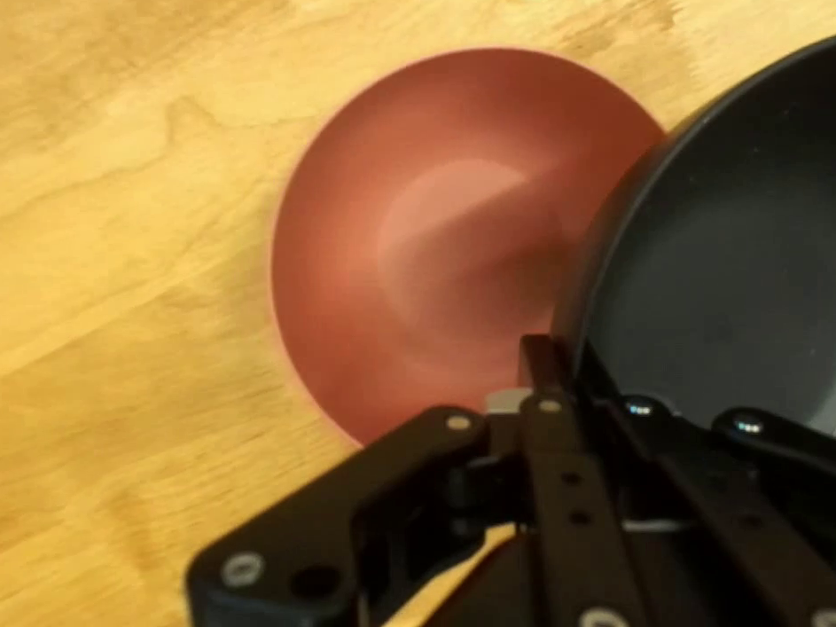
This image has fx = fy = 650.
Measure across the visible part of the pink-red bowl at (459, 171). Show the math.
Actual size: about 17.1 cm
Edges: (324, 412), (538, 52)
Size in the image = sqrt((538 - 324)^2 + (412 - 52)^2) = 419 px
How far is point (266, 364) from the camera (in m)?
0.318
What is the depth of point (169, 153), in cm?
29.3
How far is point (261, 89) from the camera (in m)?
0.289
